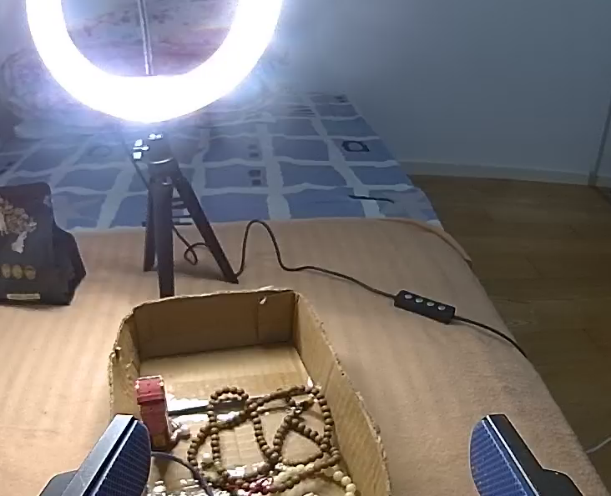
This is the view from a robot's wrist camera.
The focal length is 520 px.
Query: Compute the depth of the open cardboard box at (345,389) in camera coordinates. (Unit: centimetres) Tell me briefly.
Result: It's 38.3 centimetres away.
Query: At what distance from the camera does the red watch strap at (154,406) appear? (Unit: centimetres) Tell me briefly.
Result: Roughly 35.7 centimetres from the viewpoint.
Query: the depth at the surface at (204,173)? (Unit: centimetres) Tell me briefly.
Result: It's about 98.0 centimetres away.
Query: Tell me whether the surface at (601,352) is closer to the camera than the surface at (491,137). (Y/N)
Result: Y.
